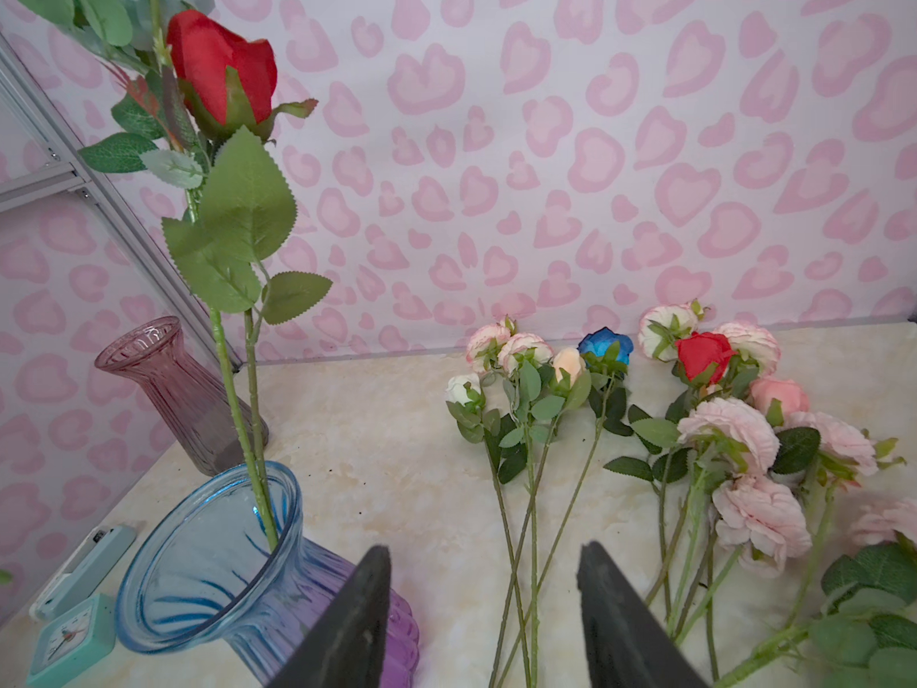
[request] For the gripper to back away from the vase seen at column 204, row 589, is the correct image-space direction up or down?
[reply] Up
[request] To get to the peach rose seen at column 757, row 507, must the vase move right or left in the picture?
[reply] Right
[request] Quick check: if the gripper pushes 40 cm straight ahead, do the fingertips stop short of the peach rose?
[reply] No
